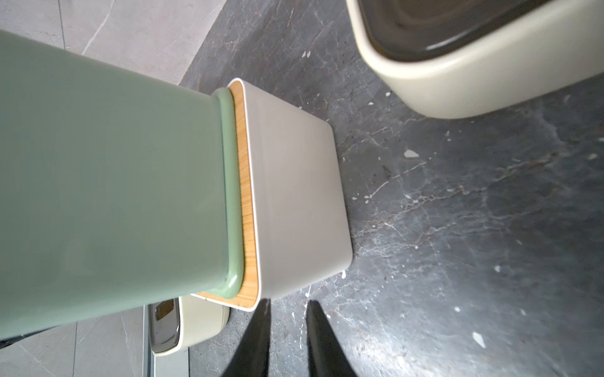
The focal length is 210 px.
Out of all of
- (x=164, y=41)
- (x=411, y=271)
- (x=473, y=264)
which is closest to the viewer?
(x=473, y=264)

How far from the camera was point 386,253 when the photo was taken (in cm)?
15.3

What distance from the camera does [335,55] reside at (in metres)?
0.19

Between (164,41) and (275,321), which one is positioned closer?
(275,321)

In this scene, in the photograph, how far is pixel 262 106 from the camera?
13.1 centimetres

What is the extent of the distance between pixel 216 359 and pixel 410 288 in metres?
0.34

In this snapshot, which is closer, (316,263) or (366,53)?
(366,53)

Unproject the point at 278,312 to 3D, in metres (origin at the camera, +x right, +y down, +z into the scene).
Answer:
(-0.014, 0.129, 0.235)

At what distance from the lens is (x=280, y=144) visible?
0.14 meters

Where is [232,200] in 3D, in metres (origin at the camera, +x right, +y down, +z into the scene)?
(-0.032, 0.006, 0.117)

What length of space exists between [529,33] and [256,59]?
11.27 inches

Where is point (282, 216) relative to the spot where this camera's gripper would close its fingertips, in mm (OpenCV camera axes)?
(-5, -36, 27)

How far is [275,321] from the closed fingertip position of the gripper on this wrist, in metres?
0.17

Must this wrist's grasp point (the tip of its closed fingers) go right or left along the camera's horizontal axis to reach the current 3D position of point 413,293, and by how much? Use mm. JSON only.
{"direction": "right", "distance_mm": 80}

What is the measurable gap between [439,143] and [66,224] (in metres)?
0.19

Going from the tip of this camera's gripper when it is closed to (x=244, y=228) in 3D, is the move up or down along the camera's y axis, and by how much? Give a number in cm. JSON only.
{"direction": "up", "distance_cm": 3.1}

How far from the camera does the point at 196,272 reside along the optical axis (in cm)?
10.3

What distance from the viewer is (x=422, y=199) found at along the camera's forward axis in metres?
0.14

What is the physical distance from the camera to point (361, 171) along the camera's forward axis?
0.556 ft

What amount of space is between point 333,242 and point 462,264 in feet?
0.25

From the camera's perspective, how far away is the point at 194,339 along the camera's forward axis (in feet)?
0.90

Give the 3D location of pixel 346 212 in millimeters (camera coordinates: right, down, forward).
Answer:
(46, 19, 177)

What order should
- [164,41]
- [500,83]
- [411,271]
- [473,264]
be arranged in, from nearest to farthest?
[500,83]
[473,264]
[411,271]
[164,41]

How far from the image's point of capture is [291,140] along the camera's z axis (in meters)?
0.14

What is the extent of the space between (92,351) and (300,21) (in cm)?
84.6

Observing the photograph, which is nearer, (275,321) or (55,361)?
(275,321)

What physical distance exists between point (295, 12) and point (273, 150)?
0.636 feet
